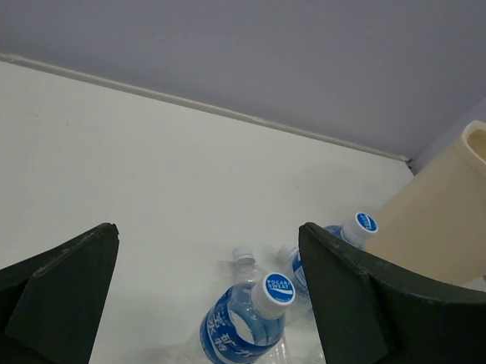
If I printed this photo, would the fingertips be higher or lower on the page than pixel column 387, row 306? The fingertips are higher in the photo.
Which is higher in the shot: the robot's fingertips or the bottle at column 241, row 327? In the shot, the robot's fingertips appear higher than the bottle at column 241, row 327.
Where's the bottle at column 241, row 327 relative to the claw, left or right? The bottle at column 241, row 327? right.
